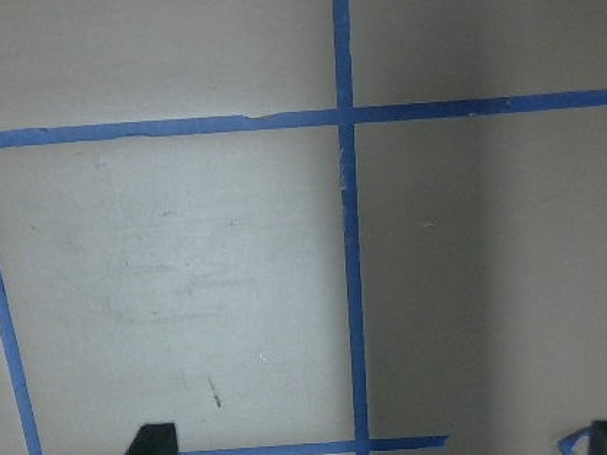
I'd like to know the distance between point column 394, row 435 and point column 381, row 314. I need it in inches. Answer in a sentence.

I get 3.8 inches.

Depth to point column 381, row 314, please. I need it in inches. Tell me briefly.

Maybe 18.2 inches.

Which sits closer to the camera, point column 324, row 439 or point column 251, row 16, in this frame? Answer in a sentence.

The nearer one is point column 251, row 16.

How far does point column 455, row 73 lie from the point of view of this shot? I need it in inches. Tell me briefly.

Roughly 16.5 inches.

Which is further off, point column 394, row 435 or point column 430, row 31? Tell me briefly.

point column 394, row 435

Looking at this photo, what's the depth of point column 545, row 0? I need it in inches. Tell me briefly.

Around 16.0 inches.

